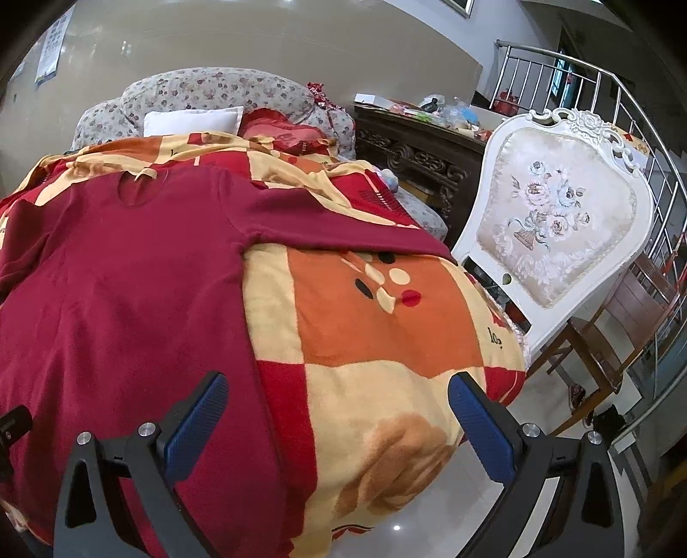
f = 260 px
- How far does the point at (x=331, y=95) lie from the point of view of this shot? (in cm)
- 121 centimeters.
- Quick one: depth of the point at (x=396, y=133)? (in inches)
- 43 inches.
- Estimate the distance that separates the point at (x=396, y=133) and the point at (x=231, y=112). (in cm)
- 77 centimeters.
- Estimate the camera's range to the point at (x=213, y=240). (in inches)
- 11 inches.
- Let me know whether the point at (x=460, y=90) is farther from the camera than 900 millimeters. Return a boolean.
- True
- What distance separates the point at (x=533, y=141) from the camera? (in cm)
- 43 centimeters.
